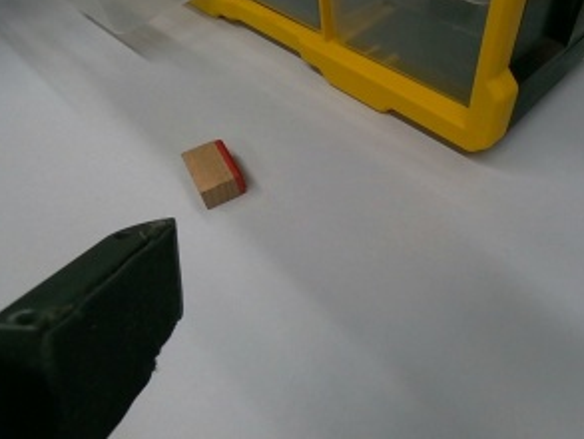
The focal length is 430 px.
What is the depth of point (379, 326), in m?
0.191
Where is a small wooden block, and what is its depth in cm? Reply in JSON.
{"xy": [216, 172], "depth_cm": 23.6}
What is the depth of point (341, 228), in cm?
22.5
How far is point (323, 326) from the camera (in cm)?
19.2
